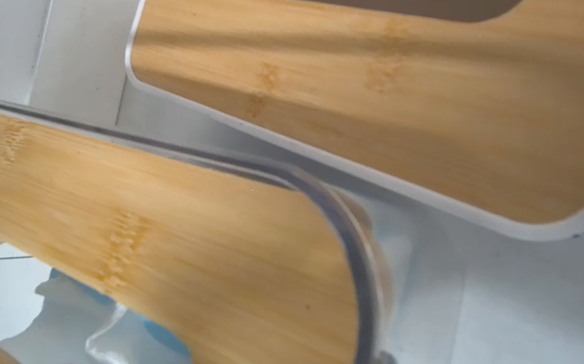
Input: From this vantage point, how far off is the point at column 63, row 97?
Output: 225mm.
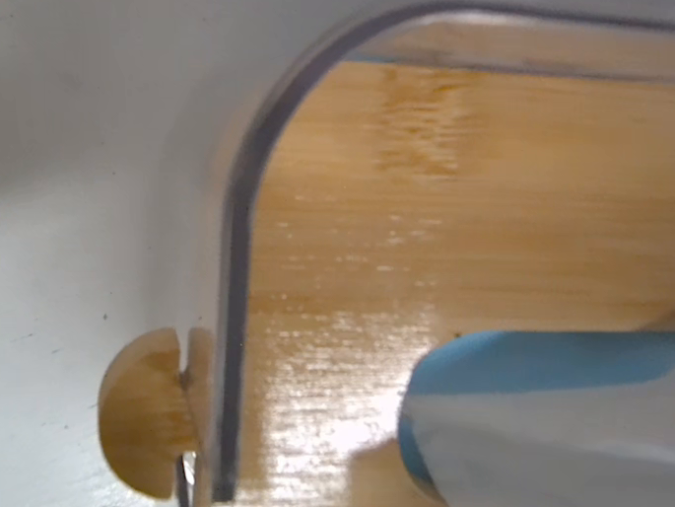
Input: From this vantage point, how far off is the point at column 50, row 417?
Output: 171mm.
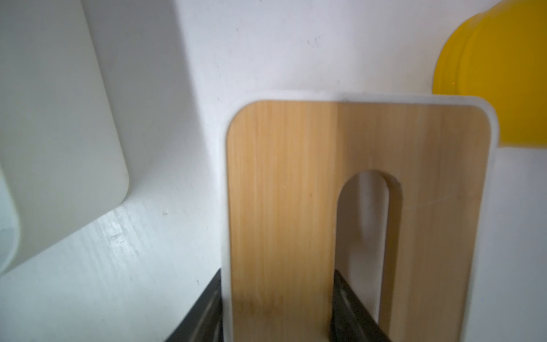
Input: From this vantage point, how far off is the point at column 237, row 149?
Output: 66mm.
